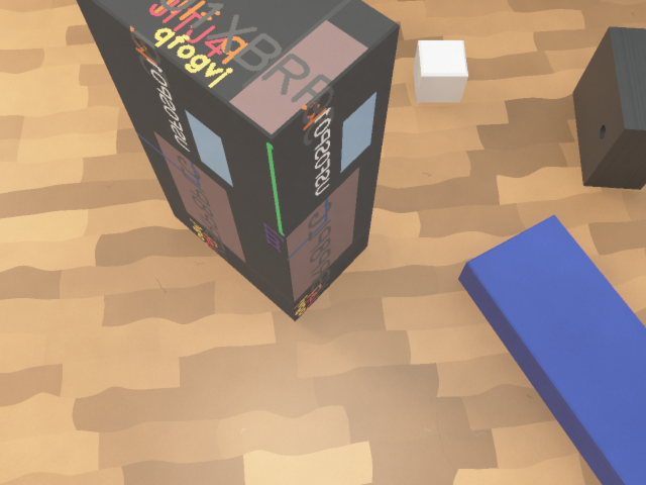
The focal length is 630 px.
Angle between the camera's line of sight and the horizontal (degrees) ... 65
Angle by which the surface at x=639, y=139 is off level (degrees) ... 90
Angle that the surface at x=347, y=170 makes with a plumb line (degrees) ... 0
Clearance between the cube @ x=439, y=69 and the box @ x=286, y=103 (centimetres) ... 8.9
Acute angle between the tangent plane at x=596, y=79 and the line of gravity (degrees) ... 0
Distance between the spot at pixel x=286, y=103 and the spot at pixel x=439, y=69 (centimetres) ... 19.5
